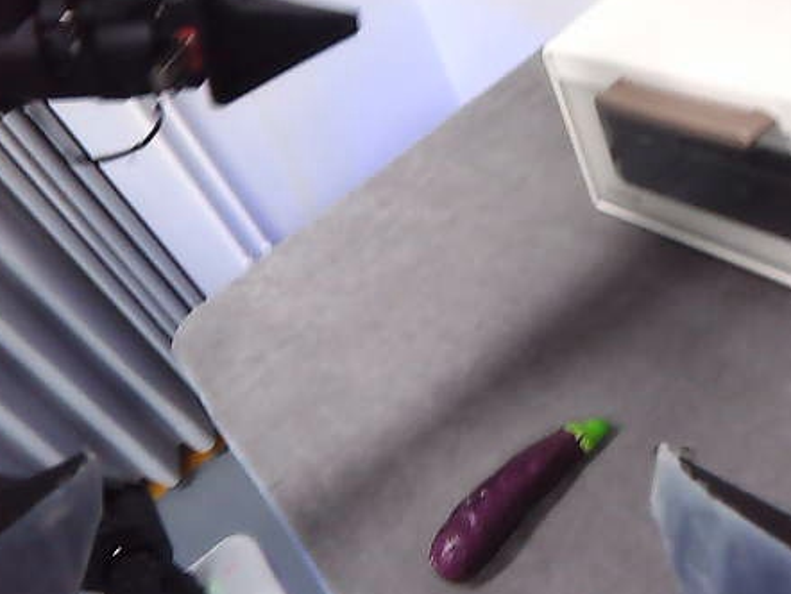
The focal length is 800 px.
**With respect to the cream Toshiba oven @ (768, 160), what is the relative position of the eggplant @ (516, 491) along the camera's left/right, up/down and forward/back axes?
A: 16.2 centimetres to the left / 23.0 centimetres up / 3.6 centimetres forward B: 16.2 centimetres to the right / 23.0 centimetres down / 3.6 centimetres forward C: 16.2 centimetres to the right / 23.0 centimetres up / 3.6 centimetres forward D: 16.2 centimetres to the left / 23.0 centimetres down / 3.6 centimetres forward**
D: 16.2 centimetres to the left / 23.0 centimetres down / 3.6 centimetres forward

**Is the eggplant narrower than 2 centimetres or not?
A: No B: Yes**
A: No

